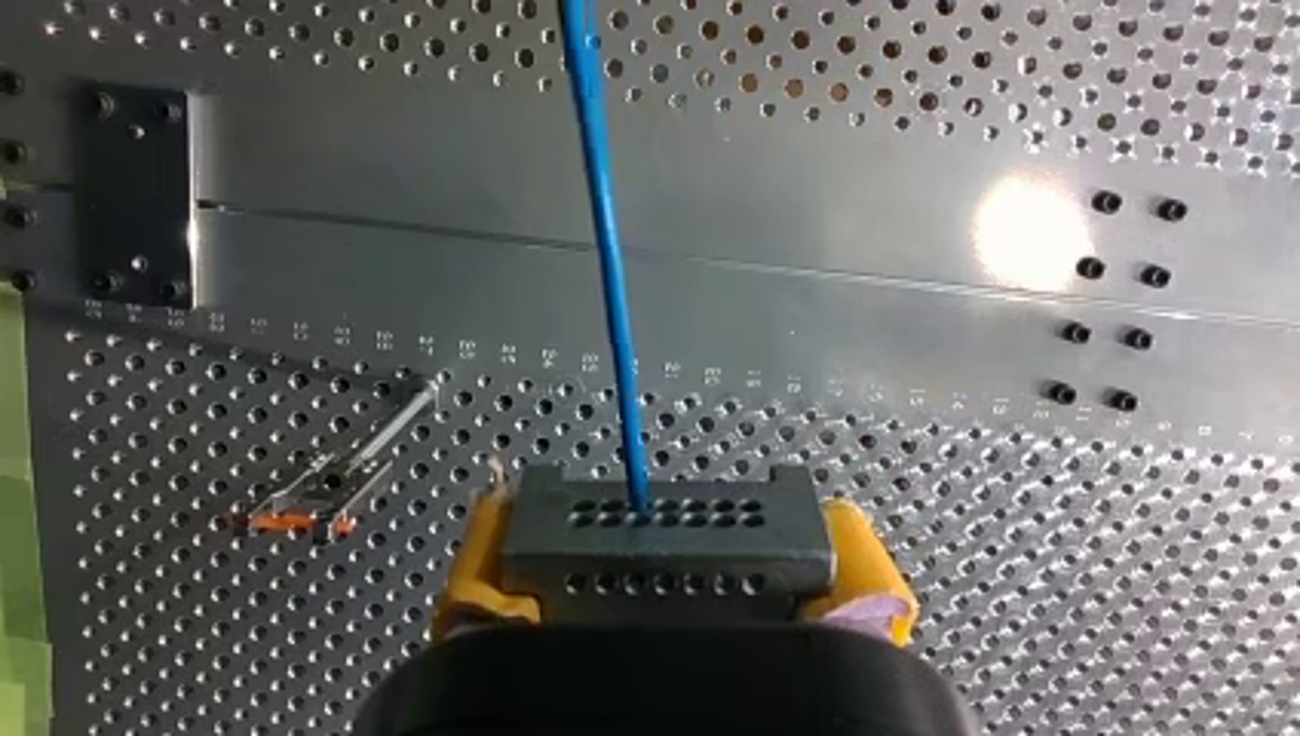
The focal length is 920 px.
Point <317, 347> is 0.000 meters above the table.
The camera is 0.434 meters above the table.
